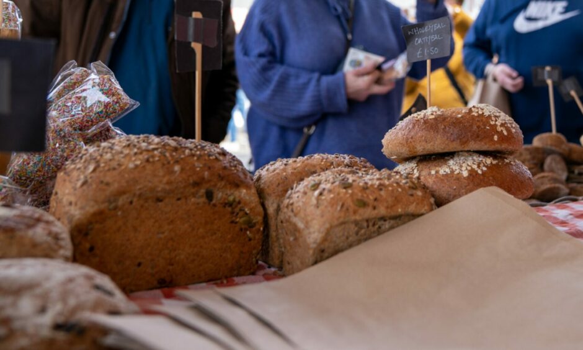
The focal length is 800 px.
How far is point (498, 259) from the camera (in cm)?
72.4
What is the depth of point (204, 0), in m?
0.881
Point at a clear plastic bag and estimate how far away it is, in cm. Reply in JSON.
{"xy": [72, 126], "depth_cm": 80.4}
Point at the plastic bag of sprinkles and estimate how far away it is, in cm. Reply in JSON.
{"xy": [91, 105], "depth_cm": 80.7}
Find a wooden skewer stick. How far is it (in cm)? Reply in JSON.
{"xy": [198, 85], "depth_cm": 87.1}
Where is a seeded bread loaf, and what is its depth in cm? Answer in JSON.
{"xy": [160, 211], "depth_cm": 73.3}
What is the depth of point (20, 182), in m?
0.790
